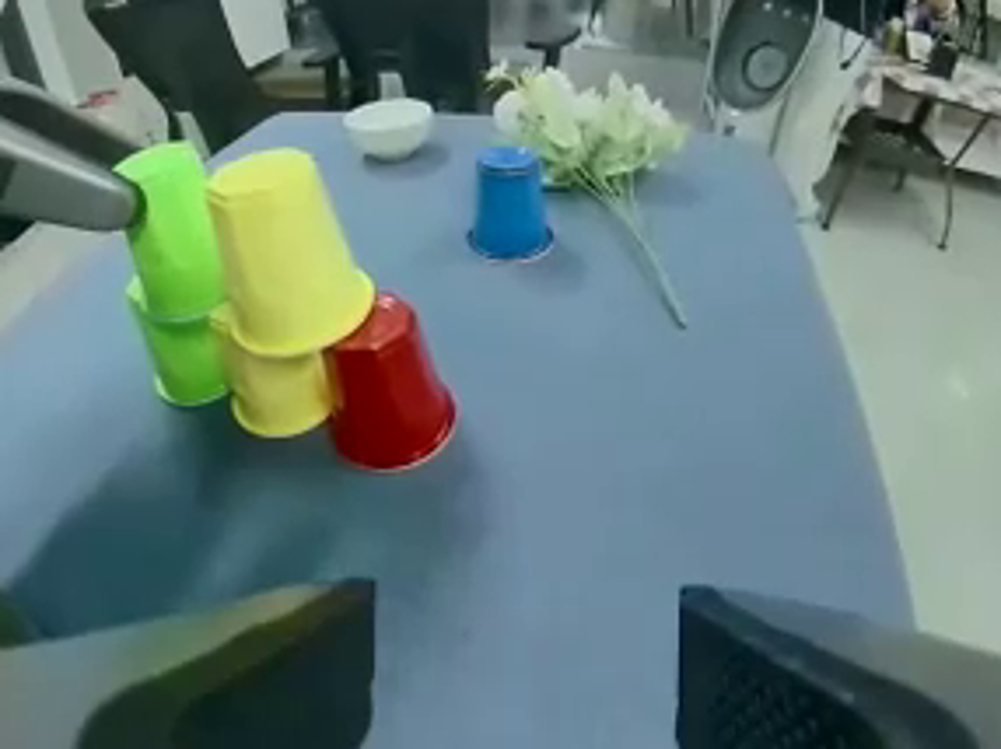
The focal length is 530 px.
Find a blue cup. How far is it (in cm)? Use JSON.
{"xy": [512, 211], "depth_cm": 41.2}
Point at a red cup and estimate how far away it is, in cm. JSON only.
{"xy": [397, 411], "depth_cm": 26.9}
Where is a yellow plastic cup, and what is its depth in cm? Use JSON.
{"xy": [302, 292], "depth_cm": 22.8}
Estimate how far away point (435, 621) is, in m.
0.22
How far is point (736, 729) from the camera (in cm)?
6.7
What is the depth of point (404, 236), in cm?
46.4
